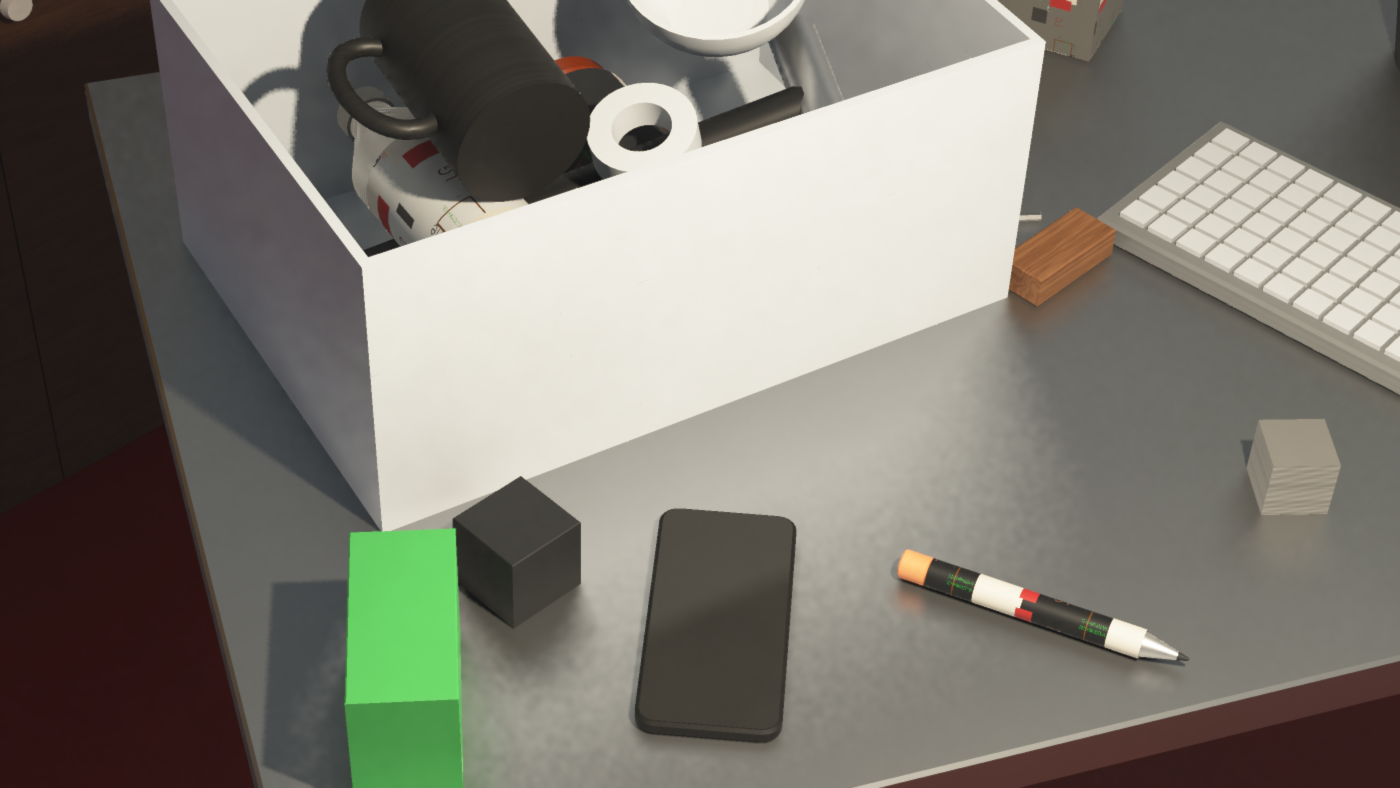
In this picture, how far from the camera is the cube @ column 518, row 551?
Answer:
4 ft
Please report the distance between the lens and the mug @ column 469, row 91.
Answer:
4 ft
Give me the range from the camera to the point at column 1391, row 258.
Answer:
5 ft
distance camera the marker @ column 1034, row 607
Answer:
4 ft
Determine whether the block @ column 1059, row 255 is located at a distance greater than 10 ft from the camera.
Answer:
no
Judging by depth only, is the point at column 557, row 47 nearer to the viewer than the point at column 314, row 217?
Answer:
no
